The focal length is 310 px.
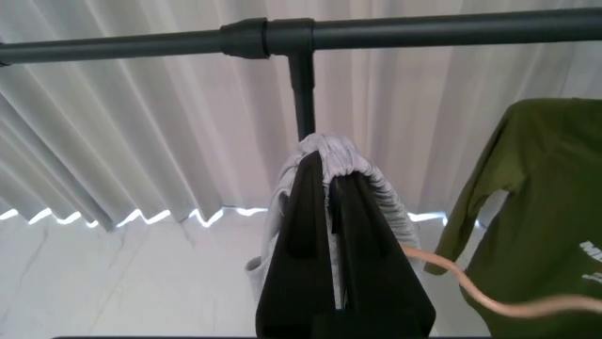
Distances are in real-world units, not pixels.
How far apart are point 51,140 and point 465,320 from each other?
1828 millimetres

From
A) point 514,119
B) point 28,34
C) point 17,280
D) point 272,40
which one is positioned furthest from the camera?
point 17,280

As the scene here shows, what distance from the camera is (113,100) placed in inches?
44.36

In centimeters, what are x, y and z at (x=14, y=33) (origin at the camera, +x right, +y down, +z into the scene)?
(-95.4, -46.1, 101.4)

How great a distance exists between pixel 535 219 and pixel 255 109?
879 mm

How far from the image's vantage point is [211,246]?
1.474 metres

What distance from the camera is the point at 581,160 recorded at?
388 millimetres

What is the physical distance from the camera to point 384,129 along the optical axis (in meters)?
1.146

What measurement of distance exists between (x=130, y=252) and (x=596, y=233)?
1680mm

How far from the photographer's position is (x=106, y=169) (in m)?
1.433

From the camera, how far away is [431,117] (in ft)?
3.567

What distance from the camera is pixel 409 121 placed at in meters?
1.114

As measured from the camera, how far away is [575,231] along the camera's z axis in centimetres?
42.8

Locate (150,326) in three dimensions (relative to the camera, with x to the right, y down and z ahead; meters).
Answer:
(-0.600, 0.632, 1.228)

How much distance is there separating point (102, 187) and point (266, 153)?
90.3cm

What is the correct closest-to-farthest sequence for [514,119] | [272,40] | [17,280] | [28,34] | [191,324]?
[272,40] < [514,119] < [28,34] < [191,324] < [17,280]

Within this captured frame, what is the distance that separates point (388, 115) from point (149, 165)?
1024 mm

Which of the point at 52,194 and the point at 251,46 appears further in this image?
the point at 52,194

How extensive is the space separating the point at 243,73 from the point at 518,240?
874 millimetres

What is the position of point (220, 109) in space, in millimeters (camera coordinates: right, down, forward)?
(-302, -236, 1181)

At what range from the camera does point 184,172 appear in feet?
4.412

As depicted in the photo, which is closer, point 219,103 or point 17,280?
point 219,103
